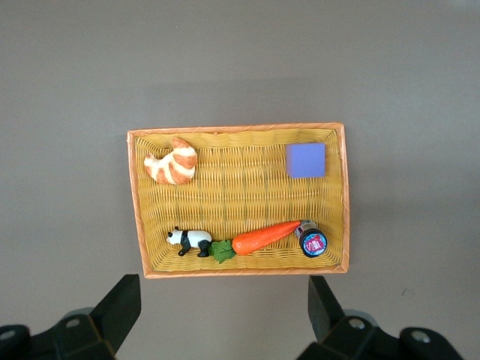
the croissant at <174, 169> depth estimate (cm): 54.5
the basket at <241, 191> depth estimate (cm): 59.8
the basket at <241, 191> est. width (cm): 27.9
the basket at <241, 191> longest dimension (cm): 39.9
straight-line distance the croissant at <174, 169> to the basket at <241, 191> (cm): 14.2
